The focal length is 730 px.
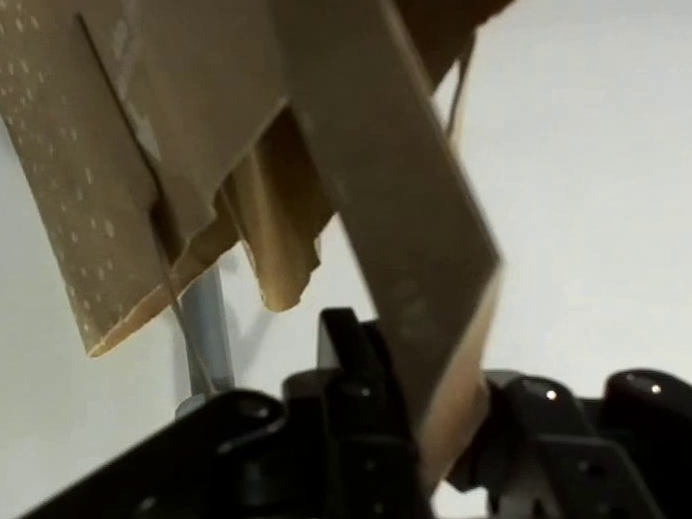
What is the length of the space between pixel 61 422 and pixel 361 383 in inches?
19.86

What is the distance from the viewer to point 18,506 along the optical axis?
537mm

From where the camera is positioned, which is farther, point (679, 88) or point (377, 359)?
point (679, 88)

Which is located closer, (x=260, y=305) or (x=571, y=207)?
(x=260, y=305)

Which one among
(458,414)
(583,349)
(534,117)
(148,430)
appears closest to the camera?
(458,414)

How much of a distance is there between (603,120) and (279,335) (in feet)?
1.24

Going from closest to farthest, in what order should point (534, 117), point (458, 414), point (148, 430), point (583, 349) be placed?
point (458, 414)
point (148, 430)
point (583, 349)
point (534, 117)

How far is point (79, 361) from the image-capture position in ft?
1.94

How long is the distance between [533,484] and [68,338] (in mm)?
562

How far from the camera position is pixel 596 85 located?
2.509 feet

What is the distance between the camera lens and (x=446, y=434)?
0.13 m

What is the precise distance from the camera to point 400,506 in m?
0.09

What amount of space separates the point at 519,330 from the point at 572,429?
53.4 centimetres

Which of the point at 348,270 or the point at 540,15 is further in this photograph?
the point at 540,15

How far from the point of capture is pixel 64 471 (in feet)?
1.81

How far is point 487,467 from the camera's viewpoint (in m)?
0.11

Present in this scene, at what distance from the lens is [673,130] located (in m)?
0.75

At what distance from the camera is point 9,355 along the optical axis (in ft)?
1.92

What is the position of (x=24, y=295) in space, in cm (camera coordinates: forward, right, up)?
(61.1, -28.1, -3.1)

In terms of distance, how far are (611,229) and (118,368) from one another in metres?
0.45

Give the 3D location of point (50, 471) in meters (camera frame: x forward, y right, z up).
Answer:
(0.550, -0.233, -0.168)

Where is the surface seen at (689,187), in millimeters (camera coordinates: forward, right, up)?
(722, 305, 64)

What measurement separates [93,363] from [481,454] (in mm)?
536
